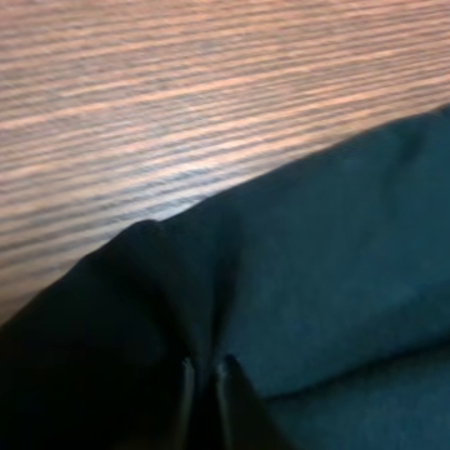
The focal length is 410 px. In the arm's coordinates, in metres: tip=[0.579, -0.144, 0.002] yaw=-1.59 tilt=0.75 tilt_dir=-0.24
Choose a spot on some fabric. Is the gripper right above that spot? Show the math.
Fabric: pixel (353, 274)
Spot straight below the gripper: (197, 367)
Error right in the image ≈ 0.044 m
Error up in the image ≈ 0.025 m
Image right, in the arm's axes = (cos(yaw), sin(yaw)) = (cos(-1.59), sin(-1.59)) = (-0.019, -1.000)
Image up, in the arm's axes = (-sin(yaw), cos(yaw)) = (1.000, -0.019)
Move = error right · image right + error up · image up = 0.044 · (-0.019, -1.000) + 0.025 · (1.000, -0.019) = (0.024, -0.044) m
Target = tip + move = (0.579, -0.144) + (0.024, -0.044) = (0.603, -0.188) m
Distance to move = √(0.024² + (-0.044)²) = 0.050 m
Lined up (within 0.02 m)? 0.050 ≥ 0.02, so no
